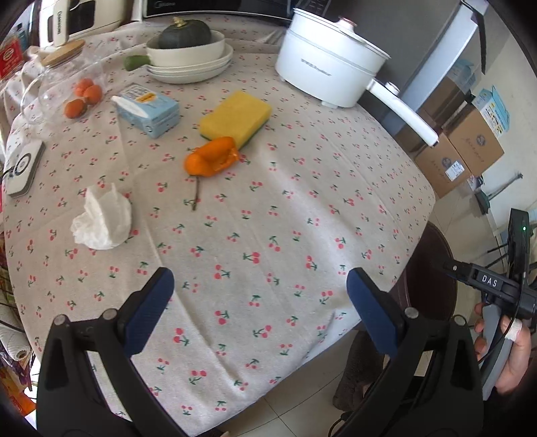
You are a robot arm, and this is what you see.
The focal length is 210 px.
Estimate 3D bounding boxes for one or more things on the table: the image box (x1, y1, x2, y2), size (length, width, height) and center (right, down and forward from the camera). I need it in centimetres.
orange pepper: [184, 136, 239, 177], [6.1, 3.0, 3.2], [-6.3, -6.4, 21.8] cm

